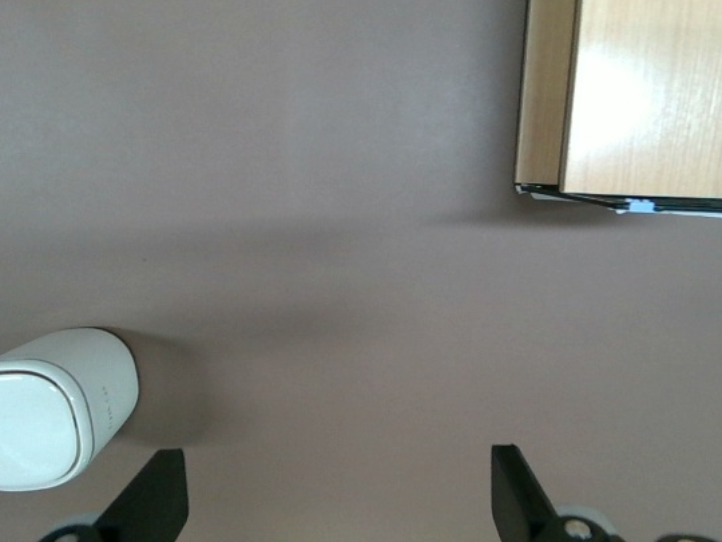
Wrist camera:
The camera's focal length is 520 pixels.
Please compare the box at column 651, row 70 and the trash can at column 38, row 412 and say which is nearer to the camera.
the box
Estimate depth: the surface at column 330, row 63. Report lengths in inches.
21.5 inches
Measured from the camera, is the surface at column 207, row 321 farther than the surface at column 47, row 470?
yes
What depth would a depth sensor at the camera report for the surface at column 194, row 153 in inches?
22.4 inches
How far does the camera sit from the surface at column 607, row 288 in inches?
23.3 inches
